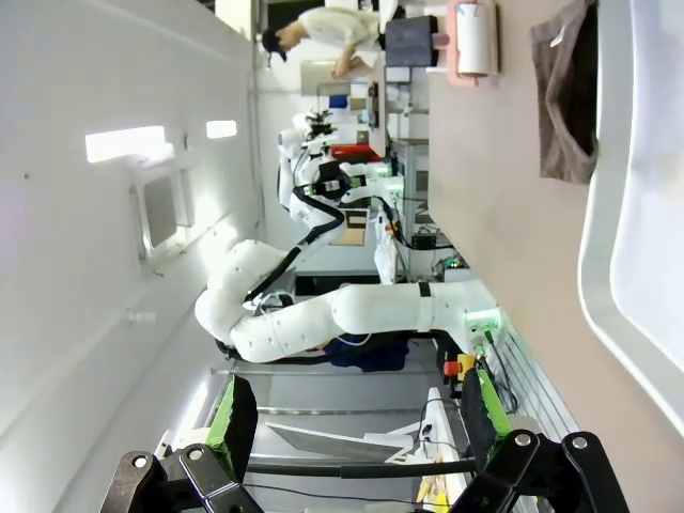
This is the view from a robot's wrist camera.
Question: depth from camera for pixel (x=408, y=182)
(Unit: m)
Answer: Roughly 2.23 metres.

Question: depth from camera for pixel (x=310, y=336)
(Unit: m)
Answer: Roughly 0.84 metres.

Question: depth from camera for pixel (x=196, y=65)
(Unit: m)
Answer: Roughly 3.38 metres.

